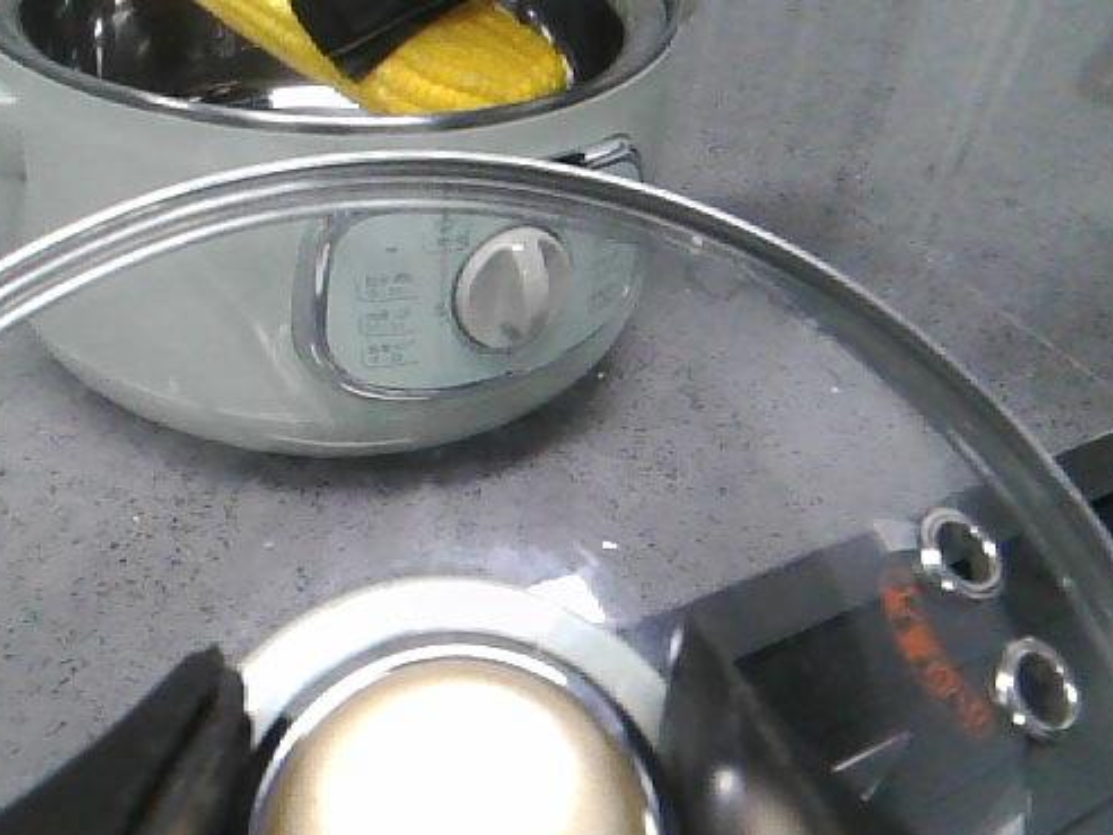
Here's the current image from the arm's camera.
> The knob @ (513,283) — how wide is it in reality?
Probably around 0.039 m.
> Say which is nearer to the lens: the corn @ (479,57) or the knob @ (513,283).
The knob is closer.
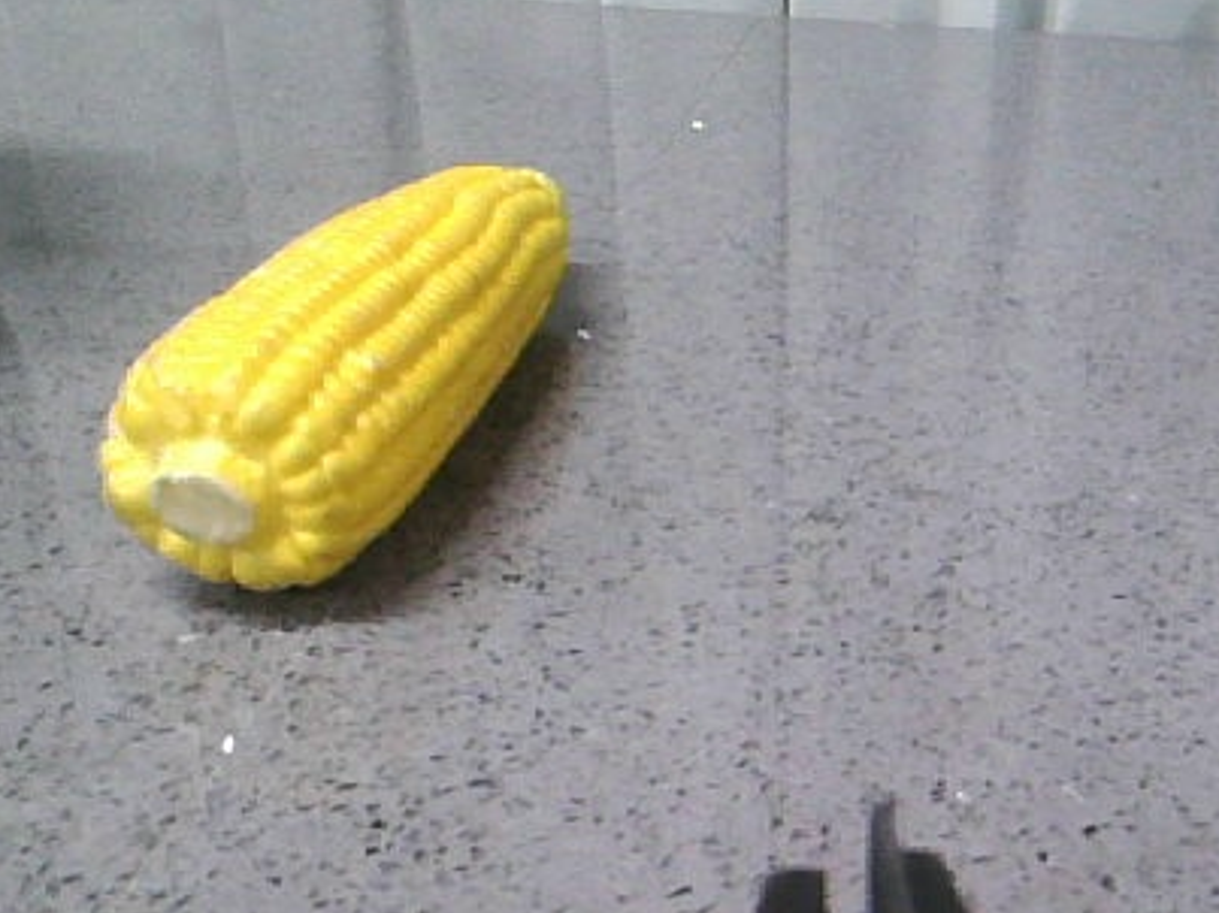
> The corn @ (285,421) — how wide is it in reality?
Probably around 0.051 m.
